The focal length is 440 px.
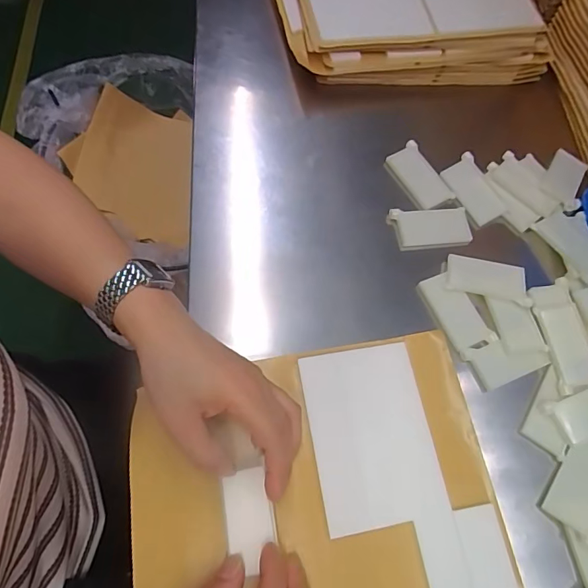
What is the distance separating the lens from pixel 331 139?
480 millimetres

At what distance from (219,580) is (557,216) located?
0.443 metres

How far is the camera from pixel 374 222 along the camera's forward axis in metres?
0.440

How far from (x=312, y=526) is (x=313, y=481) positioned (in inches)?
1.22

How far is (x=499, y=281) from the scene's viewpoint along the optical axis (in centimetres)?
40.7

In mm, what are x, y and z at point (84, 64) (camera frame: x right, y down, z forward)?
(-354, -389, 752)

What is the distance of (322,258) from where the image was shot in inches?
16.50

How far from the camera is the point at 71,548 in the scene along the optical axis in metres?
0.355

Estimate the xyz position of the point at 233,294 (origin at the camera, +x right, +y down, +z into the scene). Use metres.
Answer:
(-0.055, 0.000, 0.402)

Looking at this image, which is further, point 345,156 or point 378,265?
point 345,156

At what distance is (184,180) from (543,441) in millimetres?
799

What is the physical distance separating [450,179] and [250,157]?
211 mm

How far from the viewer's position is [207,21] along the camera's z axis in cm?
52.7

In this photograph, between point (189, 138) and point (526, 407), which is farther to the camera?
point (189, 138)

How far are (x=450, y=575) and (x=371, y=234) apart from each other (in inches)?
11.53

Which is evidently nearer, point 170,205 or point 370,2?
point 370,2

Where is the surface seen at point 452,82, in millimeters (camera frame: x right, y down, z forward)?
(187, -250, 511)

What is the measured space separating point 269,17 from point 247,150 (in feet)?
0.663

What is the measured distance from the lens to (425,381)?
37.5 cm

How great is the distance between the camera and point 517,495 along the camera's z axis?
348 millimetres

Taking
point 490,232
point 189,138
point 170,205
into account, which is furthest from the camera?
point 170,205

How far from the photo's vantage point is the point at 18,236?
1.134ft

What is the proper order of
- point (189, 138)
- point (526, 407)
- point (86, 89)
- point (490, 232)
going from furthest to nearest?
1. point (189, 138)
2. point (86, 89)
3. point (490, 232)
4. point (526, 407)
